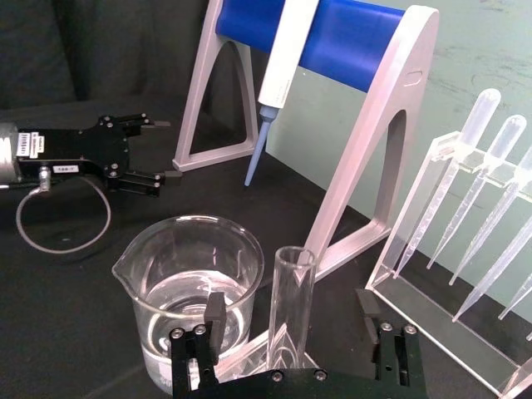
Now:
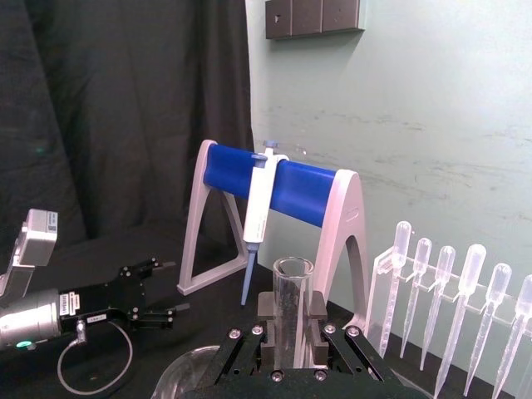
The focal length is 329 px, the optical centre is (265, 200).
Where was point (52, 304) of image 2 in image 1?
[6, 139]
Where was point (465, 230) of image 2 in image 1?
[514, 149]
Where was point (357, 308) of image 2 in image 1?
[377, 211]
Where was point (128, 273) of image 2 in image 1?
[109, 124]
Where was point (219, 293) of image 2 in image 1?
[219, 175]
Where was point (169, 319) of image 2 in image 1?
[156, 184]
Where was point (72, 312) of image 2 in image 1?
[34, 155]
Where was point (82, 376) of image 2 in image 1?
[52, 236]
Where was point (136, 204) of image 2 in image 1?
[134, 68]
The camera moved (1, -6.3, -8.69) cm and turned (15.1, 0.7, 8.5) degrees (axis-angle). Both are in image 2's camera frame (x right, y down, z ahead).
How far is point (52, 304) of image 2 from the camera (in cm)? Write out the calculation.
In image 1: (6, 139)
Lens distortion: small
Without the rotation = (6, 139) rotated by (-15.1, -0.7, -8.5) degrees = (-1, 266)
Shift in x = -1 - 52 = -53 px
Pixels from centre = -1 - 265 = -266 px
Depth = (focal length * move right - pixels from centre * move ahead) / shift = (329 * 1 - (-266) * (-8.69)) / (-53) = (329 - 2311.54) / (-53) = -1982.54 / (-53) = 37.4 cm
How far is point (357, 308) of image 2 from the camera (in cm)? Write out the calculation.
In image 1: (377, 211)
Lens distortion: small
Without the rotation = (377, 211) rotated by (-15.1, -0.7, -8.5) degrees = (384, 283)
Shift in x = 384 - 357 = 27 px
Pixels from centre = 384 - 265 = 119 px
Depth = (focal length * move right - pixels from centre * move ahead) / shift = (329 * 1 - 119 * (-8.69)) / 27 = (329 - (-1034.11)) / 27 = 1363.11 / 27 = 50.5 cm
